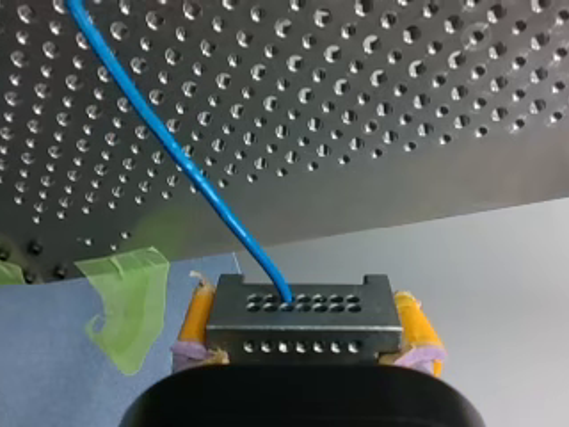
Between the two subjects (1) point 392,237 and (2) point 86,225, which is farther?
(1) point 392,237

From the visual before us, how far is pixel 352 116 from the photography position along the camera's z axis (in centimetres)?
30.8

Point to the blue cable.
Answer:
(176, 159)

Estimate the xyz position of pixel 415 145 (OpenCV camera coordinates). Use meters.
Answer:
(0.078, -0.041, 0.318)

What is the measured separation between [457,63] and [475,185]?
90 millimetres

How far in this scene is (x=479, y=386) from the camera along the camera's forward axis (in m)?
0.65

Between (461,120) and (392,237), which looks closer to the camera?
(461,120)

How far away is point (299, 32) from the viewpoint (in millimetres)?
270

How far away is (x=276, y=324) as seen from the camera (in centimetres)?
11.0

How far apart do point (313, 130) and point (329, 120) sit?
1.2 cm

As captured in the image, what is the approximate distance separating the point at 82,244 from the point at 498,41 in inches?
12.14

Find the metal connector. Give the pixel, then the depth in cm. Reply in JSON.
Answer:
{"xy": [301, 331], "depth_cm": 10.9}

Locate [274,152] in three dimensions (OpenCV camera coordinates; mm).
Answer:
(-6, -37, 327)

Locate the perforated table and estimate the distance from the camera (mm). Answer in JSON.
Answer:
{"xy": [452, 107], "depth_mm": 297}

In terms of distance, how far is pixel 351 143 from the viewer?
12.58 inches

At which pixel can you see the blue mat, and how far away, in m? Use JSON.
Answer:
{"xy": [8, 356], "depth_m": 0.598}

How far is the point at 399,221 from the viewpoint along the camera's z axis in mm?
365

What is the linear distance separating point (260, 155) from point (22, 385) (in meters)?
0.46

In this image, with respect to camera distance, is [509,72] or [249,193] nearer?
[509,72]

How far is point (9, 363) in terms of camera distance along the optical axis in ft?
1.97

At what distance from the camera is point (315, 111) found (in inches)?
11.93
